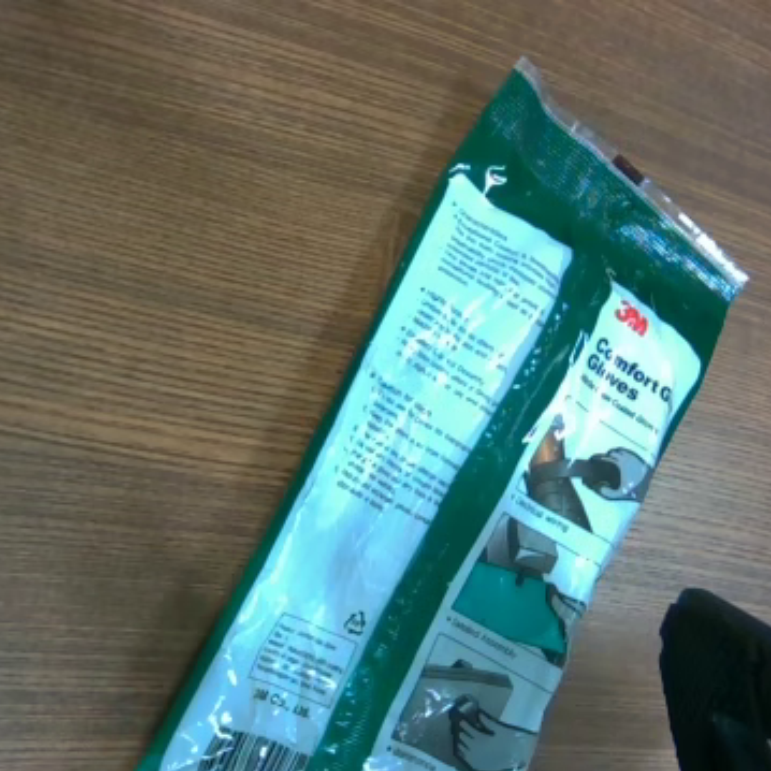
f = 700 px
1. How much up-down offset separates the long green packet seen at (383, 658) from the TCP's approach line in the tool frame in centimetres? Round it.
Down by 11 centimeters
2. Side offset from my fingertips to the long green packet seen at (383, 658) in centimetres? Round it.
Right by 3 centimeters
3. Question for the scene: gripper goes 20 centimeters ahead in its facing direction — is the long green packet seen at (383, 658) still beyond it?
No
